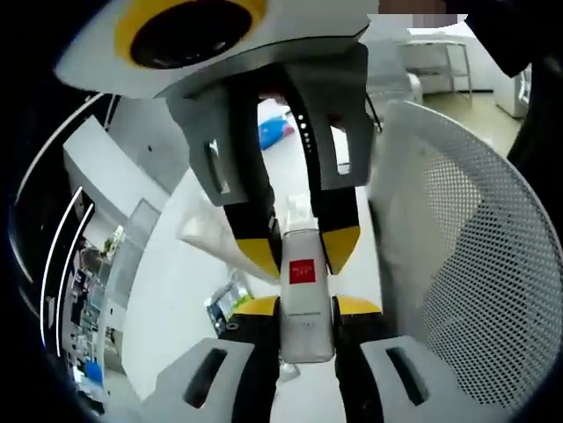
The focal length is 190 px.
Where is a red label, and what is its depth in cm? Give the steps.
Location: (302, 269)
Edges: (289, 272), (314, 270)
Size in the image = √((314 − 289)² + (272 − 270)²) = 25 px
Physical size ≈ 1.5 cm
Depth = focal length × physical size ÷ size in the image = 190 × 1.5 ÷ 25 = 11.4 cm
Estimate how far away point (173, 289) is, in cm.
42.1
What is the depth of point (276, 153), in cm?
54.6
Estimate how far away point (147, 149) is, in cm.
208.1
